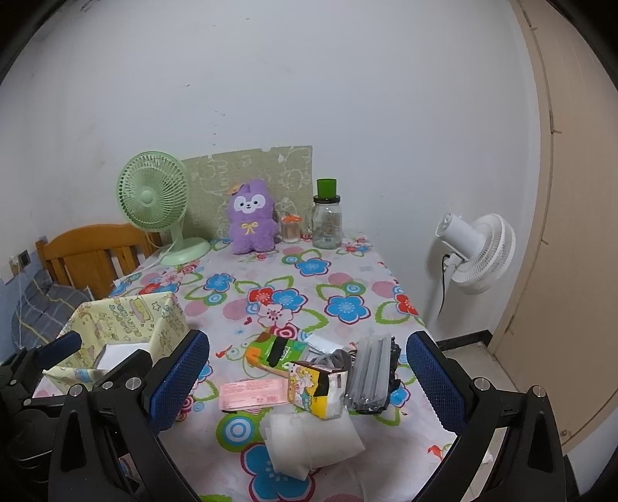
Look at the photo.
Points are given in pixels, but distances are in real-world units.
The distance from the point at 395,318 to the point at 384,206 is 47.9 cm.
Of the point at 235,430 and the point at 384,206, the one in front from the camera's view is the point at 235,430.
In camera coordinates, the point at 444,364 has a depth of 7.5 cm.
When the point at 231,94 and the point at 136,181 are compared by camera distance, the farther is the point at 231,94.
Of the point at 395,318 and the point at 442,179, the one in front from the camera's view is the point at 395,318.
